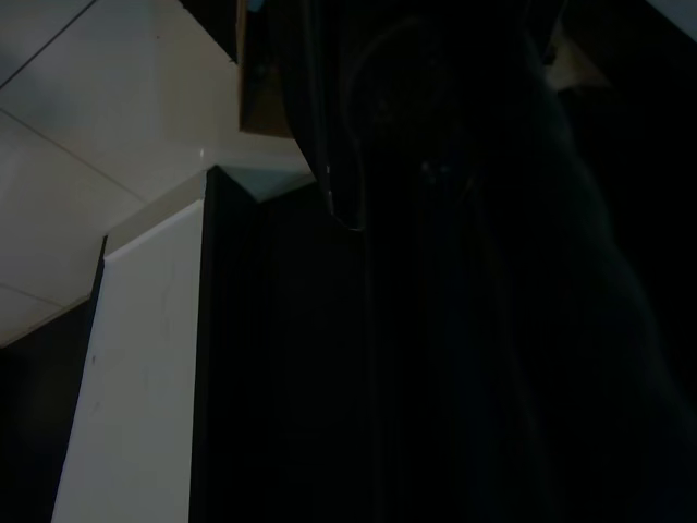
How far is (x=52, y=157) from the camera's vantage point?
743 mm

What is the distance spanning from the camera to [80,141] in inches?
28.68

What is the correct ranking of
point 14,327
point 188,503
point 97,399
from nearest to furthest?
point 188,503, point 97,399, point 14,327

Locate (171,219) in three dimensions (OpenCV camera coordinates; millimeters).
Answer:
(-334, -92, 791)

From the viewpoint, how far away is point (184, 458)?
531 millimetres

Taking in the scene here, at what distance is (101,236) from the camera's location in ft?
2.887

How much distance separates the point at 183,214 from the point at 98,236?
0.239 m

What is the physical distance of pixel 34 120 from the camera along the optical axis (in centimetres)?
69.2

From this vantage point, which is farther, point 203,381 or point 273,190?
point 273,190

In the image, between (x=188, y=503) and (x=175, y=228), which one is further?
(x=175, y=228)

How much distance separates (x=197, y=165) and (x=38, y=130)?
0.254 meters

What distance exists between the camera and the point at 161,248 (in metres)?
0.769

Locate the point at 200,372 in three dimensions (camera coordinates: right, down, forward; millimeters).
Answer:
(-207, 140, 585)

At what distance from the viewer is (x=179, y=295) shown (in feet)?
2.259

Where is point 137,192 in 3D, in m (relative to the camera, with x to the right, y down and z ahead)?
(-0.411, -0.148, 0.818)

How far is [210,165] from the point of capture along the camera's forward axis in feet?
2.602

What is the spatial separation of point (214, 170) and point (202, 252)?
17.2 centimetres

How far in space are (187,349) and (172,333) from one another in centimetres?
5.5

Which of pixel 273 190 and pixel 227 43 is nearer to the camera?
pixel 227 43

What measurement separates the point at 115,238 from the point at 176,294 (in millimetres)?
271

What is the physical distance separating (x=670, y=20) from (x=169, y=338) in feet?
2.464

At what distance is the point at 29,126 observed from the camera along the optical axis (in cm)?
69.9

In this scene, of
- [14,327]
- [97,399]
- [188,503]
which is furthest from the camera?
[14,327]
